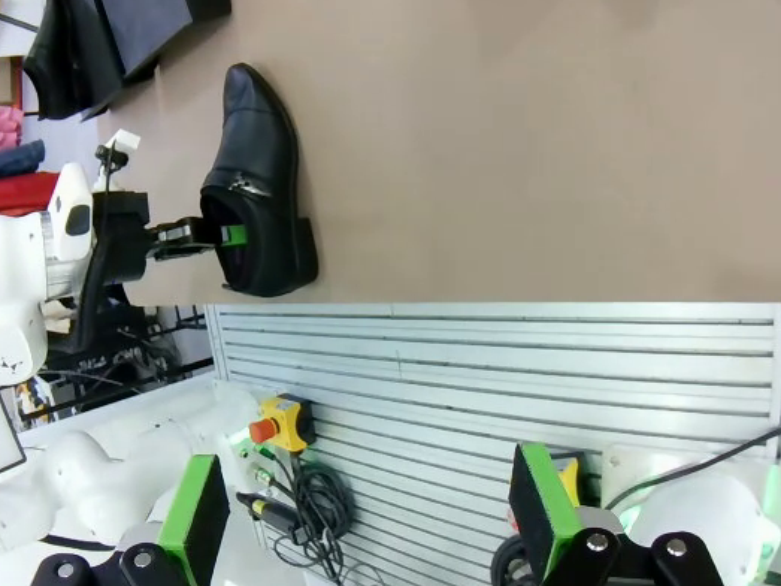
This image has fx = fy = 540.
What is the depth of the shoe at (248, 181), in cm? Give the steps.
True span: about 10.7 cm
Endpoints: (200, 190), (296, 173)
Apparent span = sqrt((296 - 200)^2 + (190 - 173)^2) = 97 px
Depth = focal length * true span / apparent span = 540 * 10.7 / 97 = 59.6 cm
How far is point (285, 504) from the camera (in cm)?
102.3
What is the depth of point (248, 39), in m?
0.595
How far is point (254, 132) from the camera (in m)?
0.552
